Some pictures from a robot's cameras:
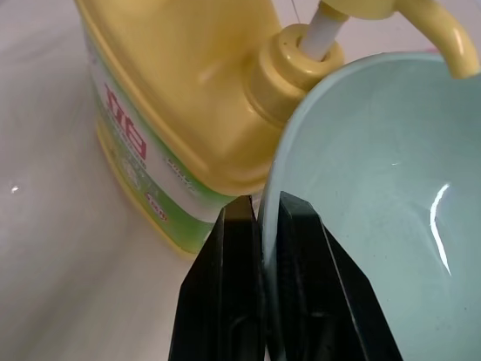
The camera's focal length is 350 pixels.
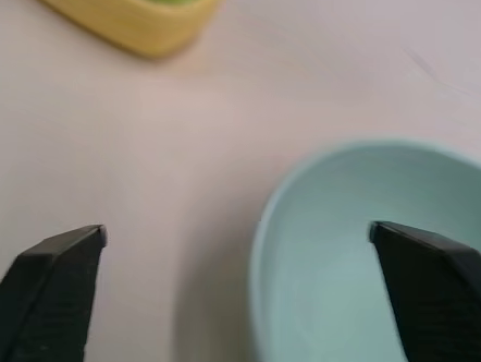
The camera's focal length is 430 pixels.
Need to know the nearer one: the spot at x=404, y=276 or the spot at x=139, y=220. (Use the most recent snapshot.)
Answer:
spot at x=404, y=276
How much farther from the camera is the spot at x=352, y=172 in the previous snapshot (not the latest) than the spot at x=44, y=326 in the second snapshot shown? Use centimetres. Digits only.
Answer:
6.5
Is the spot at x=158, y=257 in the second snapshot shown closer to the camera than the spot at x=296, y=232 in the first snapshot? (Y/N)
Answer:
N.
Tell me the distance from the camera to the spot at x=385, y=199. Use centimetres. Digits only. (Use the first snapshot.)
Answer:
13.8
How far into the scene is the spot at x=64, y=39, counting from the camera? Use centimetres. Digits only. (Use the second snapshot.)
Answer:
20.2
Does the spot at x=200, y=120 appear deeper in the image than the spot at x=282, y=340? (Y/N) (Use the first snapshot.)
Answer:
Y.
